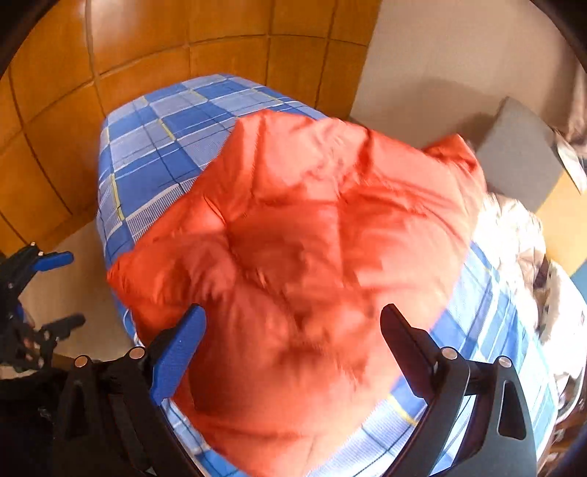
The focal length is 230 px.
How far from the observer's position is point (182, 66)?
67.1 centimetres

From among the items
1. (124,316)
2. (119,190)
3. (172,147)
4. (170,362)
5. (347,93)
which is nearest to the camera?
(170,362)

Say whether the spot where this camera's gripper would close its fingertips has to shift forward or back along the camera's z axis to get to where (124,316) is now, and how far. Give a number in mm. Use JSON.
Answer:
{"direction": "forward", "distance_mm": 101}

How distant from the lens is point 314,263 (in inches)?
5.27

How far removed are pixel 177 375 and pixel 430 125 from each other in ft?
5.012

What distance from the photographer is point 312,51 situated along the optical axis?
0.930 metres

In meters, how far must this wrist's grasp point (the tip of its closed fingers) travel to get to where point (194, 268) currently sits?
0.069

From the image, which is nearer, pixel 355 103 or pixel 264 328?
pixel 264 328

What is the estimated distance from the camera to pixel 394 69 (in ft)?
3.356

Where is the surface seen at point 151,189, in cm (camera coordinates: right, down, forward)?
(-25.9, -10.2, 34.6)

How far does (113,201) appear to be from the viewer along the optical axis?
1.064 ft

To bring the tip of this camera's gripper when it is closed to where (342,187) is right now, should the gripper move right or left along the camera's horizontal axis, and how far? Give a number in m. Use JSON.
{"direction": "right", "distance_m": 0.035}

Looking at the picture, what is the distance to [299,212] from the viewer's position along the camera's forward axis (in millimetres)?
151

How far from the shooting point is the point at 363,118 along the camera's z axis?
4.760ft

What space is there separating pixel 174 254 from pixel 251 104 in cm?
59.2

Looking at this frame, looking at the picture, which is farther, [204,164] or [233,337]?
[204,164]

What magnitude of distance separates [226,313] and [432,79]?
1514 mm

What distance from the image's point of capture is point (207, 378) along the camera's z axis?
112 millimetres

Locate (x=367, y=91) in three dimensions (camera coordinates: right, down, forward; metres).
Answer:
(0.525, -1.110, 1.297)

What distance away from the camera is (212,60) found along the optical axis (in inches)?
28.59

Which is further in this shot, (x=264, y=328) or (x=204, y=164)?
(x=204, y=164)

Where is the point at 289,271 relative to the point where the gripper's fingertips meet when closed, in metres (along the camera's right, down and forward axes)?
(-0.004, -0.022, 0.005)

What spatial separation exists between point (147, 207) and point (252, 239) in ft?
0.936

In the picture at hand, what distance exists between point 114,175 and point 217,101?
0.388 meters

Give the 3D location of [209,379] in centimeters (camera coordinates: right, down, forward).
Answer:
(-5.0, 8.0, 11.1)

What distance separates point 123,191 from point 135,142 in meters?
0.201

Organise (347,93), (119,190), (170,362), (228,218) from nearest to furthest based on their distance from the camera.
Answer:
1. (170,362)
2. (228,218)
3. (119,190)
4. (347,93)
